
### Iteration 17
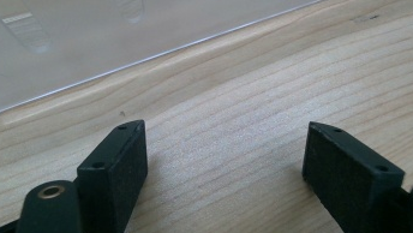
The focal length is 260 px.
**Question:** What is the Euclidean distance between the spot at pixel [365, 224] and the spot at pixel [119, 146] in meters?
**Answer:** 0.079

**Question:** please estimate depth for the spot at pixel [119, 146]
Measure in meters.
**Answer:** 0.081

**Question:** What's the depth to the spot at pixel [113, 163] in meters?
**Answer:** 0.071


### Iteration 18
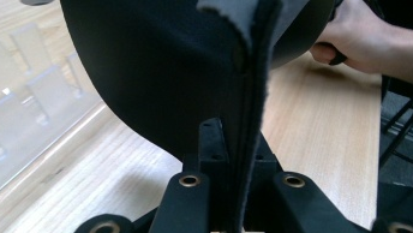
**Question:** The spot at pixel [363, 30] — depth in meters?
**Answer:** 0.312

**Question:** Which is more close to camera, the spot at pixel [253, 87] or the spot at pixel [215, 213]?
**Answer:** spot at pixel [253, 87]


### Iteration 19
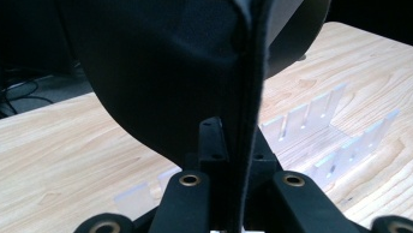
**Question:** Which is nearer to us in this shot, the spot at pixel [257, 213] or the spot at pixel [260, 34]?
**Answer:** spot at pixel [260, 34]

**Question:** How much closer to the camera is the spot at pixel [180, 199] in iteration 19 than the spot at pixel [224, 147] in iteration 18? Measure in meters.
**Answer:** 0.024


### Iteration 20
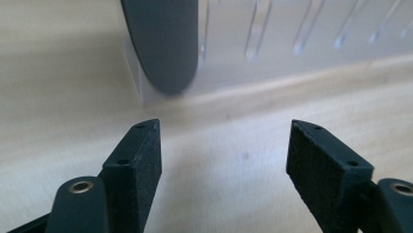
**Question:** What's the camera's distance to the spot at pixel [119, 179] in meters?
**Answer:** 0.074

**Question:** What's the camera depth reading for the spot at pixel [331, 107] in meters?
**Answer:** 0.277

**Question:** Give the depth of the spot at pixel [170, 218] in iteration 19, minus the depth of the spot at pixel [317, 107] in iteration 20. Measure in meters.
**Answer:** -0.214

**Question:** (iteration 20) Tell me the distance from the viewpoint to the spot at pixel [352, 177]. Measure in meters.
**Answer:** 0.074

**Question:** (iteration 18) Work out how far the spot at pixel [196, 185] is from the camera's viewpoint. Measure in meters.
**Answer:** 0.072

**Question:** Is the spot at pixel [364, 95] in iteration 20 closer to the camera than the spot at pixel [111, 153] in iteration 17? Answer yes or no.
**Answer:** No

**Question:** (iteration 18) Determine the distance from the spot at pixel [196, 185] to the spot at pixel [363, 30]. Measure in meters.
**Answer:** 0.328

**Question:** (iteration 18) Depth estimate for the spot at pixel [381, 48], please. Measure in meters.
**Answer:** 0.319

